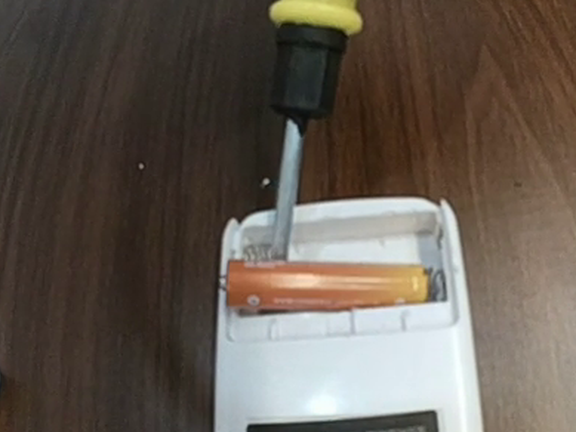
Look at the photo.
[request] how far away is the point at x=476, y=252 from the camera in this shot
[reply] 11.6 cm
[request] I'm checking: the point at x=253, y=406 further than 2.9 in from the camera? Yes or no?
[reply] Yes
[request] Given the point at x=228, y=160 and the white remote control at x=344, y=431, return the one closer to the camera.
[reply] The white remote control at x=344, y=431
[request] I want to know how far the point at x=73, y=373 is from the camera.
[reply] 12.3 cm
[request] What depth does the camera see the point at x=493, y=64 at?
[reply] 14.3 cm
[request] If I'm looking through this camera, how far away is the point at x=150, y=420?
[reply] 11.3 cm
